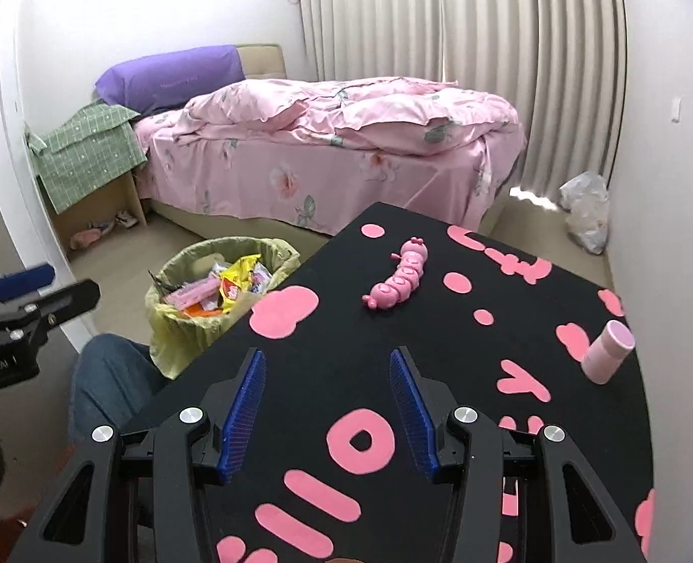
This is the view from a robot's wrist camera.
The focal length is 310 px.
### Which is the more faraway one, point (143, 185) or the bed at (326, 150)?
point (143, 185)

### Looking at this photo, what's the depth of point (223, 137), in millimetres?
943 mm

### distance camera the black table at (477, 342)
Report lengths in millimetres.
334 mm

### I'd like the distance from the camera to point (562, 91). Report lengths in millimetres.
1442 mm

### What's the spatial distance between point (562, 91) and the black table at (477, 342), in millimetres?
2205 mm

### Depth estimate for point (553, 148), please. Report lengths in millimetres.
1724 mm

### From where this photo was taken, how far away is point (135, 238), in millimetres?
1550 mm

